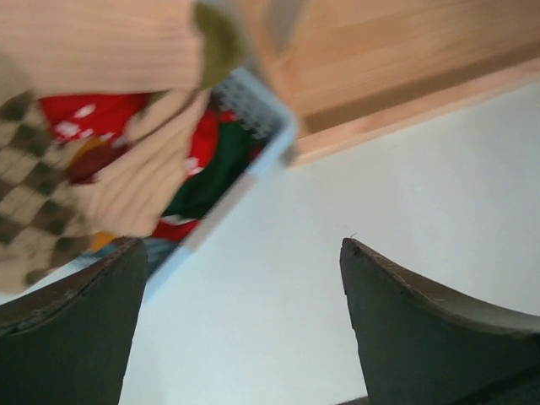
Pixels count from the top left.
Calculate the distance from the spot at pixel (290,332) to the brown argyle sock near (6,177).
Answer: 28.1 cm
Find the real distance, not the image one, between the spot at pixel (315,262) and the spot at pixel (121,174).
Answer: 21.3 cm
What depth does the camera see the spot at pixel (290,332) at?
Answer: 36.3 cm
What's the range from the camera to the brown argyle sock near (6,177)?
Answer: 24.7 cm
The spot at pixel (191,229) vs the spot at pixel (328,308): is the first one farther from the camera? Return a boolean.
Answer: False
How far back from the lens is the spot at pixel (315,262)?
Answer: 38.1 cm
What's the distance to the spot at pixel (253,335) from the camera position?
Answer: 35.5 cm
